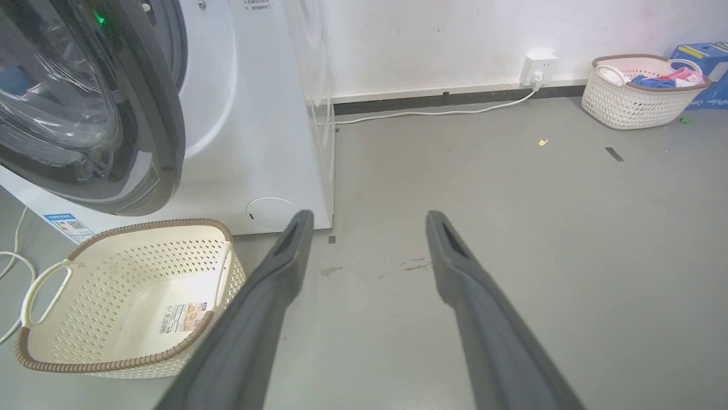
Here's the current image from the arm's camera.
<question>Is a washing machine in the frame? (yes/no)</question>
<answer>yes</answer>
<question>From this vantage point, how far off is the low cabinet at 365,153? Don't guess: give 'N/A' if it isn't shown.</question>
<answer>N/A</answer>
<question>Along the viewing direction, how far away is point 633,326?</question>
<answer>46.8 centimetres</answer>
